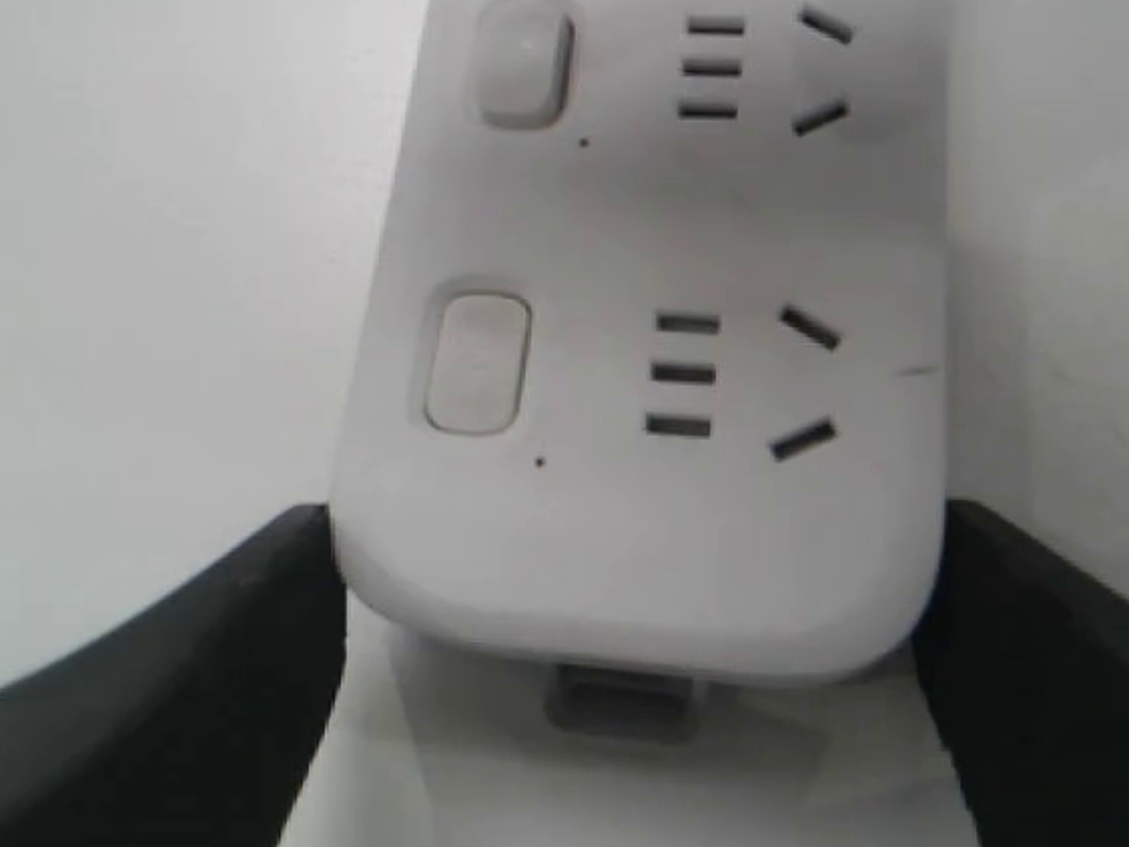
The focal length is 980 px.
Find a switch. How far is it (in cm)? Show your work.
Location: (476, 380)
Opposite edges: (466, 435), (489, 296)
Apparent size = √((489 − 466)² + (435 − 296)²) = 141 px
Physical size ≈ 1.7 cm
Depth = focal length × physical size / apparent size = 980 × 1.7 / 141 = 11.8 cm
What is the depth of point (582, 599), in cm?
10.7
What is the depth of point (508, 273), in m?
0.12
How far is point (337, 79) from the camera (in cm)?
17.1
